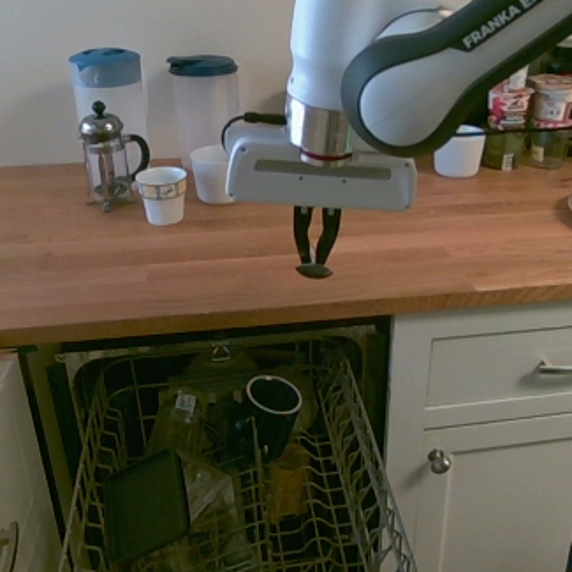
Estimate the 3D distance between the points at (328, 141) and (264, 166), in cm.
8.2
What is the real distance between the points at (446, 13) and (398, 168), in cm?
16.9
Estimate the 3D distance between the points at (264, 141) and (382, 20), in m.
0.171
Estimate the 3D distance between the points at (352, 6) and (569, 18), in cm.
19.2
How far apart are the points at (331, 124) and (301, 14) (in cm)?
10.5
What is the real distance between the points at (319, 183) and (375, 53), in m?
0.219
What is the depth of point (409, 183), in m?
0.742
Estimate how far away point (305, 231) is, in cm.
79.1
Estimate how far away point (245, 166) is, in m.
0.735
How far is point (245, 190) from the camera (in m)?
0.752
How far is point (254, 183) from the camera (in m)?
0.747
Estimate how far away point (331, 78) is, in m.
0.655
